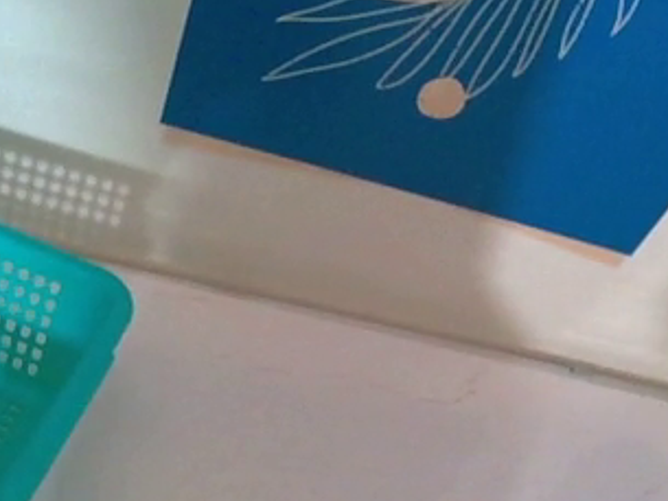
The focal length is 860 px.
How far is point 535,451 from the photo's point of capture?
0.714 meters

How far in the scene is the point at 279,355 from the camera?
0.695 metres

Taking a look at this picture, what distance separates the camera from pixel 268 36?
1.982ft

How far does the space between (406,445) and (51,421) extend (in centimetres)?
30.1

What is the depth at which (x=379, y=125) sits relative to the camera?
0.653m

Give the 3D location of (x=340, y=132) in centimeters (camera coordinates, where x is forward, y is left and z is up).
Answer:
(65.7, -0.6, 8.7)

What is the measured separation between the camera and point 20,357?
1.889 ft

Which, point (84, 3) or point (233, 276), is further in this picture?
point (233, 276)

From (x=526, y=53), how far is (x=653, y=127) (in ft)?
0.415

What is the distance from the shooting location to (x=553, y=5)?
595mm

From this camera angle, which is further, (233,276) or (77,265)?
(233,276)

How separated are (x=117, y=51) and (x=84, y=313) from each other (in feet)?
0.608

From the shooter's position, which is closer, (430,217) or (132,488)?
(132,488)

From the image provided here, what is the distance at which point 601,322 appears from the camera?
0.800 metres

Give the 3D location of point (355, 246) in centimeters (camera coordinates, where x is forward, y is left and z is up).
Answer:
(72.9, -1.9, 0.3)

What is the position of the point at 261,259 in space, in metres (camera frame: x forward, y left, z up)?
(0.734, 0.060, -0.009)

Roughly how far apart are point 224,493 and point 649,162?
416mm

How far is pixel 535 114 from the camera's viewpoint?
0.651 metres

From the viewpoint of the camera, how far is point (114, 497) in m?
0.554

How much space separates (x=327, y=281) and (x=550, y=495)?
0.859 ft

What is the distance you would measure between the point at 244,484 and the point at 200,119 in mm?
265
